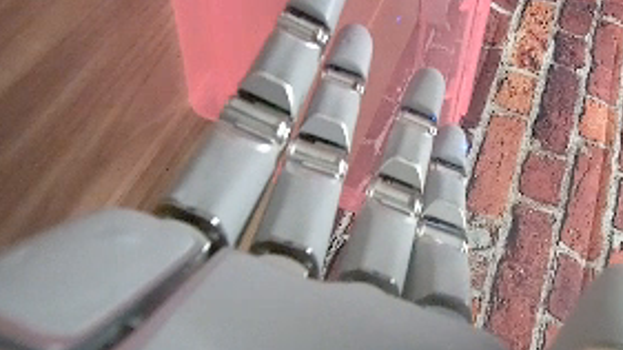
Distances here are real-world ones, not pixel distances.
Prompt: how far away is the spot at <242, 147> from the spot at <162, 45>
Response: The spot at <162, 45> and the spot at <242, 147> sit about 18.7 centimetres from each other.

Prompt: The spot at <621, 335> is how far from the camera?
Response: The spot at <621, 335> is at a depth of 4.7 centimetres.

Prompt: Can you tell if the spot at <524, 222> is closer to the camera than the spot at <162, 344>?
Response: no

